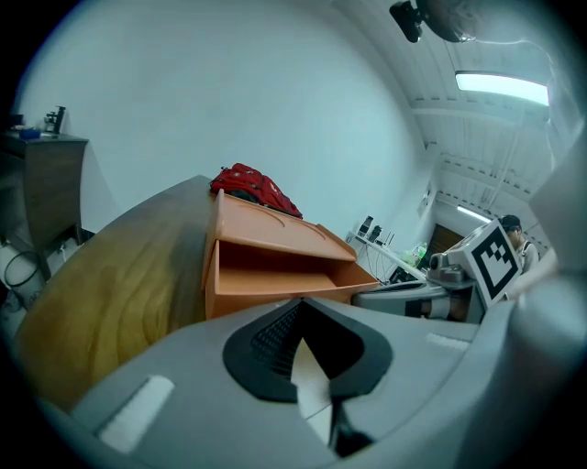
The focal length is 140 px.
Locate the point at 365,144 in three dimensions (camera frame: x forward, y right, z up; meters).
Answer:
(1.098, 0.664, 0.850)

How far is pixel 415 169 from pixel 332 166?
5.997 ft

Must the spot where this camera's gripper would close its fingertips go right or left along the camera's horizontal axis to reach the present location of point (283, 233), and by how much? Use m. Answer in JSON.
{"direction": "left", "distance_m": 0.024}

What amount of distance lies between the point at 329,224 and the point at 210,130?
1.217m

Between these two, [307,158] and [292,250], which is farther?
[307,158]

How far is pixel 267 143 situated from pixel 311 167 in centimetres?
37.1

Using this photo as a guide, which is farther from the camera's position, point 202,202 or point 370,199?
point 370,199

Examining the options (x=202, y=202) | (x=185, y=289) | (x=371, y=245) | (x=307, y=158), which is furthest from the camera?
(x=371, y=245)

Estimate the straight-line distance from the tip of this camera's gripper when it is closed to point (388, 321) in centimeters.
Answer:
6.6

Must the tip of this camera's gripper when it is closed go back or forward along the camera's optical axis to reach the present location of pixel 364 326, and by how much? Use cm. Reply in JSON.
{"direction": "back", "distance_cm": 5.0}

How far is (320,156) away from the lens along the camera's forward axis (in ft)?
3.216

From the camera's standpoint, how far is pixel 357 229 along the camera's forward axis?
1586mm

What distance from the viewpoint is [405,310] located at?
116 millimetres

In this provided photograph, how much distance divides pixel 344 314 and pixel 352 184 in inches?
54.65

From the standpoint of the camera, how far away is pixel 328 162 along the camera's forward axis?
1.034 metres

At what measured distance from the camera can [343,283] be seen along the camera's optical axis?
0.833 feet

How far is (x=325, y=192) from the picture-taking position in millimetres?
1155

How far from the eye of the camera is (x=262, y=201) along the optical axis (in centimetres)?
56.0

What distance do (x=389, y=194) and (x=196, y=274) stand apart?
207.3 centimetres

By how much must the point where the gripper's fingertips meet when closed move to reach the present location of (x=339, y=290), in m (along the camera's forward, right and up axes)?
(0.026, 0.039, -0.007)

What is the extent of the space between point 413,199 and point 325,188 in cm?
180.5

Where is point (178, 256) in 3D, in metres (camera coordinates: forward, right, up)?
(0.155, -0.160, -0.031)

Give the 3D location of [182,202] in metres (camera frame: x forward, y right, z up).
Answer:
(0.282, -0.280, 0.076)

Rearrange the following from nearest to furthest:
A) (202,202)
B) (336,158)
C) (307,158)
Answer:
(202,202), (307,158), (336,158)

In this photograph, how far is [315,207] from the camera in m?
1.175

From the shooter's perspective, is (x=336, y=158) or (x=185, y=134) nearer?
(x=185, y=134)

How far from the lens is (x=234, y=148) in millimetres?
720
